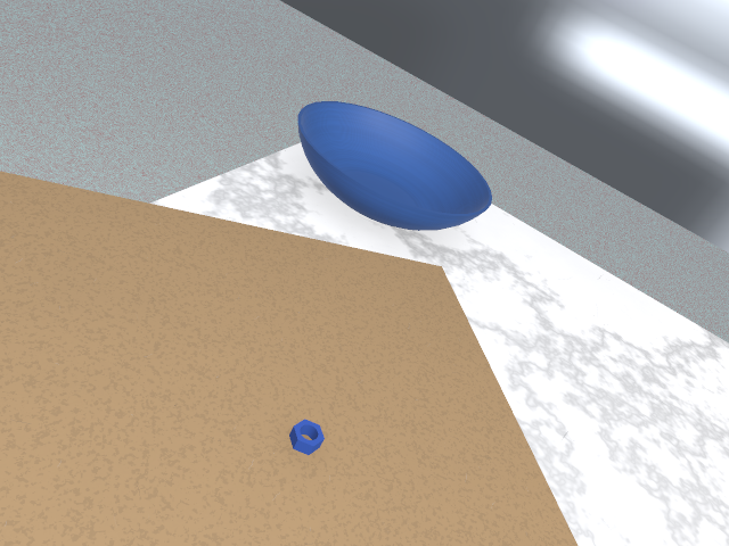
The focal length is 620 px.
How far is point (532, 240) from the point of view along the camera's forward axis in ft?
2.100

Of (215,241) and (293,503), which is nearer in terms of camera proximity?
(293,503)

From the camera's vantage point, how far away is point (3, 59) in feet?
8.048

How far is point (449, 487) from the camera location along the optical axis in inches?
8.56

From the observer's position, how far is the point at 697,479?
1.396 ft

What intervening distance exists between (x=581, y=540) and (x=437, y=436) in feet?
0.528

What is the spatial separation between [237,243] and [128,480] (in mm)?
131

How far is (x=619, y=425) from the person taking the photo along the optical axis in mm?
439

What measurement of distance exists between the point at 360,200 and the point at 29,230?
0.927ft

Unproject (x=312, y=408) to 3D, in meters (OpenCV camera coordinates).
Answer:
(-0.018, 0.048, 0.221)

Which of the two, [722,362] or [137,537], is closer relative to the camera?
[137,537]

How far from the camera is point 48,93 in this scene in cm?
238.0

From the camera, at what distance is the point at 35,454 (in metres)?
0.169

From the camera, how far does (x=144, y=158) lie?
2.284 metres

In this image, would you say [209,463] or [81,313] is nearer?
[209,463]

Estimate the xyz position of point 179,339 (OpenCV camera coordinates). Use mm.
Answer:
(-66, 24, 223)

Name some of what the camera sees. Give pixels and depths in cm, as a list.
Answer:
- box [218,378]: 21.5 cm
- nut [309,431]: 21.0 cm
- bowl [390,167]: 61.9 cm

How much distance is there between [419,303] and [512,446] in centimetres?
8.4
